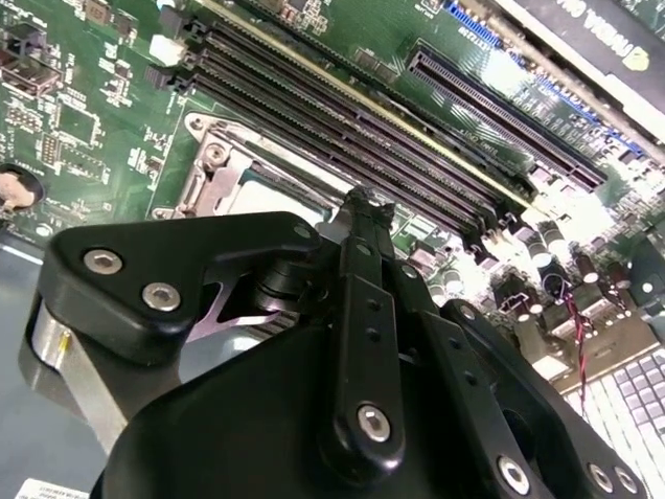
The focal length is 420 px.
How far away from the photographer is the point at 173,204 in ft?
0.65

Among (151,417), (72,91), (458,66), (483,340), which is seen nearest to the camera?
(151,417)

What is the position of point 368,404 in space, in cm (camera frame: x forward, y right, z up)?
(6.5, 0.6, -2.4)

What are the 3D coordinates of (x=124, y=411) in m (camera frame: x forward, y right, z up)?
(0.063, -0.032, -0.025)

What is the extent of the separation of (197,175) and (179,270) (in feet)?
0.36

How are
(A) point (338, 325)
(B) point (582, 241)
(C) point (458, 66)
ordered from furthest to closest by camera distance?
1. (B) point (582, 241)
2. (C) point (458, 66)
3. (A) point (338, 325)

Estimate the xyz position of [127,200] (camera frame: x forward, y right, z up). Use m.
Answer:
(0.198, -0.099, 0.024)

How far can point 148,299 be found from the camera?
2.75 inches

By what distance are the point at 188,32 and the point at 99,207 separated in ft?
0.35

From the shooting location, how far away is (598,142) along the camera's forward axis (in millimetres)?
158

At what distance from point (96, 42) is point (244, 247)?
0.12 metres

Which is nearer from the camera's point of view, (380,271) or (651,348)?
(380,271)

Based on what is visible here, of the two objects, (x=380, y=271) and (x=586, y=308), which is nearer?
(x=380, y=271)

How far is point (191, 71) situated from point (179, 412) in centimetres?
12.8

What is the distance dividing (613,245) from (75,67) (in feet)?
0.79

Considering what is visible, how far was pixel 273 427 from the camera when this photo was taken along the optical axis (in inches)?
2.47

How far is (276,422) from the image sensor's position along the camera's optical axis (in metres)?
0.06

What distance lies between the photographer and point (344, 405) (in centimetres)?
6.3

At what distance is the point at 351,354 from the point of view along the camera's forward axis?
2.90 inches

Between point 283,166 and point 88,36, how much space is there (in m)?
0.09

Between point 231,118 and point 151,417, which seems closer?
point 151,417

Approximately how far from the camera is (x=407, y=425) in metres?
0.07

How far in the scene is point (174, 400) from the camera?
0.06 metres
